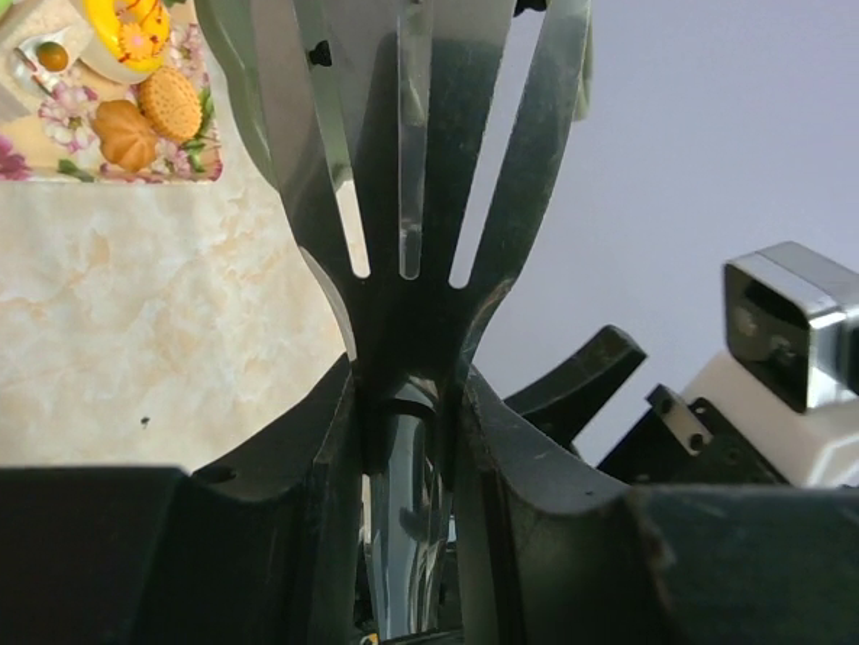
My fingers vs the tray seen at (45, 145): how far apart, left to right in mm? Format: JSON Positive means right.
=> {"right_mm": -195}
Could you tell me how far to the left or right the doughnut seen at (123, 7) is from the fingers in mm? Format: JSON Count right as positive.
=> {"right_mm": -164}
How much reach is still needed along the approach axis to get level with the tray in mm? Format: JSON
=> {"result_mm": 174}
